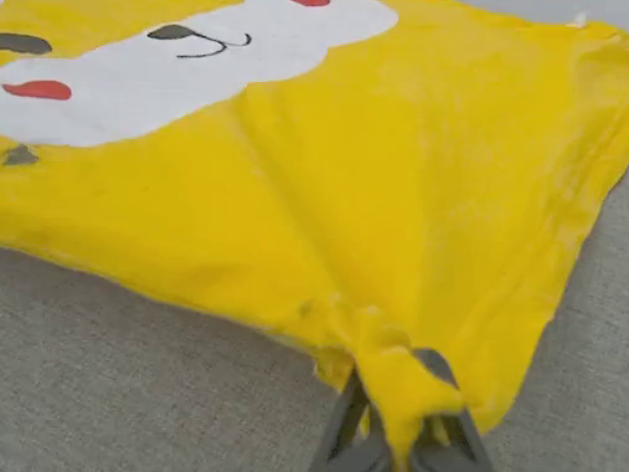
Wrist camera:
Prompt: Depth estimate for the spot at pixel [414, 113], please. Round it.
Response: 10 inches or so.

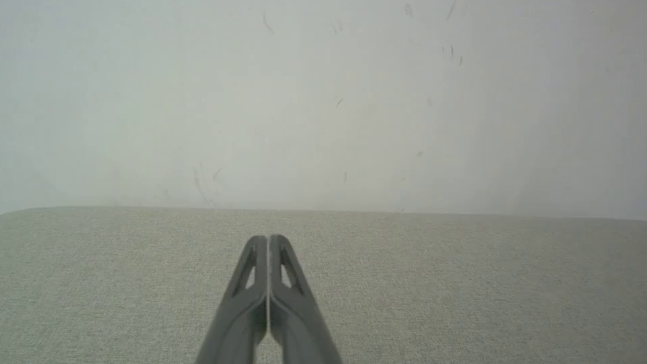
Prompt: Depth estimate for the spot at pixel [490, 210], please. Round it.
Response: 27 inches or so.

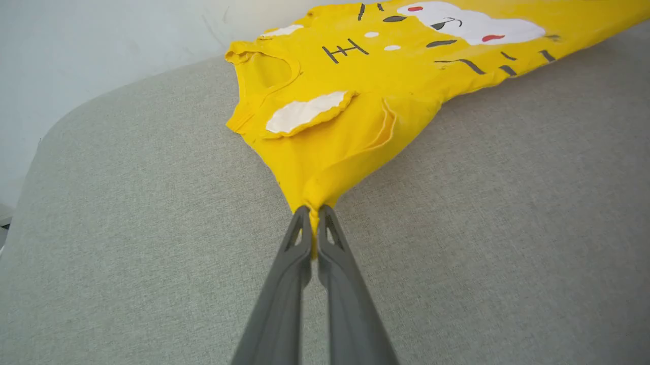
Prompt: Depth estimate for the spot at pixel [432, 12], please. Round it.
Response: 14 inches or so.

